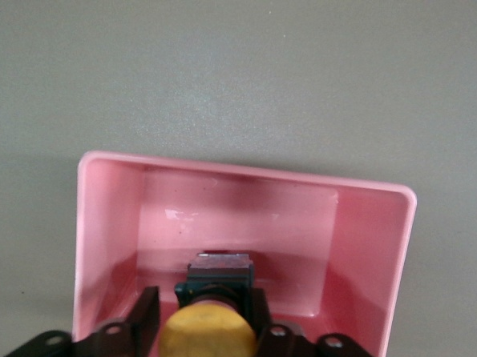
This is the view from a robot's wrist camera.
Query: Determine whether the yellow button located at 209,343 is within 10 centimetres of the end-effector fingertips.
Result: Yes
